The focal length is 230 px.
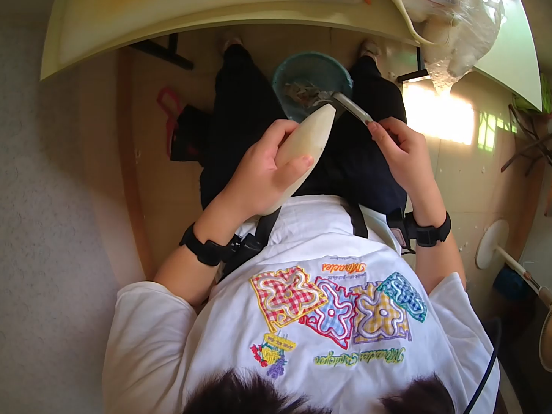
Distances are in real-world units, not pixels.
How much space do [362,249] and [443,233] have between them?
0.428ft

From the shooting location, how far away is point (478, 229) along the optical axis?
3.904 feet

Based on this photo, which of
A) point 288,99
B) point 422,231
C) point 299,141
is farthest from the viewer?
point 288,99

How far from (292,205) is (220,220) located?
0.14 metres

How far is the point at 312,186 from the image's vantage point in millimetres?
408

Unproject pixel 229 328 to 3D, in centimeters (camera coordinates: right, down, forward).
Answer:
(-4.2, 11.2, 19.1)

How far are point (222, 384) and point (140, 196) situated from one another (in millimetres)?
1142

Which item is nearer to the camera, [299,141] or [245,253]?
[299,141]

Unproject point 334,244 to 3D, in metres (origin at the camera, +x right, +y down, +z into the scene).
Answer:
(0.080, 0.052, 0.307)

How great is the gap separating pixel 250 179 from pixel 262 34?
30.63 inches

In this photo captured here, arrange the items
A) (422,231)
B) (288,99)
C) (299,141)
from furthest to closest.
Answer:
(288,99)
(422,231)
(299,141)

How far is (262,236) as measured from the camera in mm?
347

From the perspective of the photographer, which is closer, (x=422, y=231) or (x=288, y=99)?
(x=422, y=231)

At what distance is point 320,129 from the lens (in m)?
0.25

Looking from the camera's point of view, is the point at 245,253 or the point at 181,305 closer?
the point at 181,305

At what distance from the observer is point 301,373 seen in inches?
6.44

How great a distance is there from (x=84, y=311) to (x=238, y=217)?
2.778 ft

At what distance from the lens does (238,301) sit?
0.720 ft

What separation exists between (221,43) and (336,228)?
0.87m

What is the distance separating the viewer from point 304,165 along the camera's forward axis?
0.25 m

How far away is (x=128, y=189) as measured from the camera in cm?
94.4

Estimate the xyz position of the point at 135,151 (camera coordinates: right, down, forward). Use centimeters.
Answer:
(-68.8, -27.1, 97.3)

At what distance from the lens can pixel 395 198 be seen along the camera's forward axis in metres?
0.41
